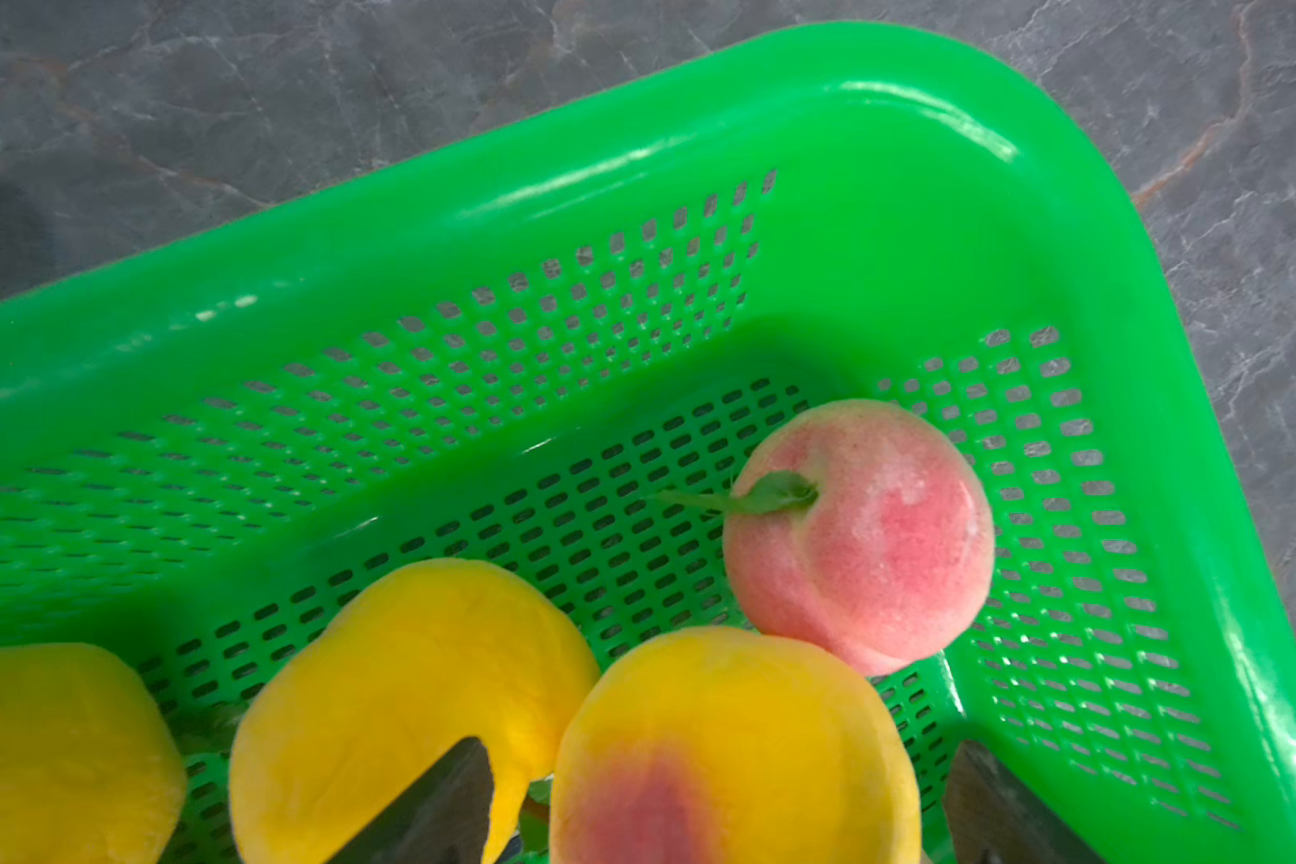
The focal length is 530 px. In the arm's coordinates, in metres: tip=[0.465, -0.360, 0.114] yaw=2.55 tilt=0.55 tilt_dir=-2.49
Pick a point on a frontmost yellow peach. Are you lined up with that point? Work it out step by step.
Frontmost yellow peach: at (738, 808)
Going straight down, the gripper lands at: (711, 769)
Gap right in the image ~ 0.003 m
Gap up in the image ~ -0.001 m
Image right, in the arm's axes = (cos(yaw), sin(yaw)) = (cos(2.55), sin(2.55)) = (-0.830, 0.558)
Image up, in the arm's axes = (-sin(yaw), cos(yaw)) = (-0.558, -0.830)
Move = gap right * image right + gap up * image up = 0.003 * (-0.830, 0.558) + (-0.001) * (-0.558, -0.830) = (-0.002, 0.003) m
Target = tip + move = (0.465, -0.360) + (-0.002, 0.003) = (0.463, -0.357) m
Length of the move = sqrt((-0.002)**2 + 0.003**2) = 0.004 m
Lined up (within 0.02 m)? 0.004 < 0.02, so yes
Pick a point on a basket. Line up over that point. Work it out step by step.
Basket: at (523, 330)
Going straight down, the gripper lands at: (711, 769)
Gap right in the image ~ -0.038 m
Gap up in the image ~ 0.083 m
Image right, in the arm's axes = (cos(yaw), sin(yaw)) = (cos(2.55), sin(2.55)) = (-0.830, 0.558)
Image up, in the arm's axes = (-sin(yaw), cos(yaw)) = (-0.558, -0.830)
Move = gap right * image right + gap up * image up = -0.038 * (-0.830, 0.558) + 0.083 * (-0.558, -0.830) = (-0.015, -0.090) m
Target = tip + move = (0.465, -0.360) + (-0.015, -0.090) = (0.450, -0.450) m
Length of the move = sqrt((-0.015)**2 + (-0.090)**2) = 0.091 m
Lined up already (within 0.02 m)? 0.091 >= 0.02, so no
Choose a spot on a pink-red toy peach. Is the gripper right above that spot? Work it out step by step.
Pink-red toy peach: at (860, 571)
Going straight down, the gripper lands at: (711, 769)
Gap right in the image ~ 0.039 m
Gap up in the image ~ 0.030 m
Image right, in the arm's axes = (cos(yaw), sin(yaw)) = (cos(2.55), sin(2.55)) = (-0.830, 0.558)
Image up, in the arm's axes = (-sin(yaw), cos(yaw)) = (-0.558, -0.830)
Move = gap right * image right + gap up * image up = 0.039 * (-0.830, 0.558) + 0.030 * (-0.558, -0.830) = (-0.049, -0.003) m
Target = tip + move = (0.465, -0.360) + (-0.049, -0.003) = (0.416, -0.363) m
Length of the move = sqrt((-0.049)**2 + (-0.003)**2) = 0.049 m
Lined up (within 0.02 m)? 0.049 >= 0.02, so no
